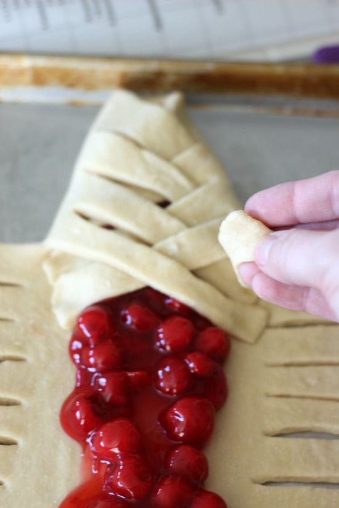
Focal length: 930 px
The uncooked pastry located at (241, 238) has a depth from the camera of 0.35 m.
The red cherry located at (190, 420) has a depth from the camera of 0.34 m.
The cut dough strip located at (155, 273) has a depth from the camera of 0.37 m.
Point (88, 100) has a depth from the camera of 0.48 m.
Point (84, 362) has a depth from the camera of 0.36 m.
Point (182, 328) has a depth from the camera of 0.36 m.
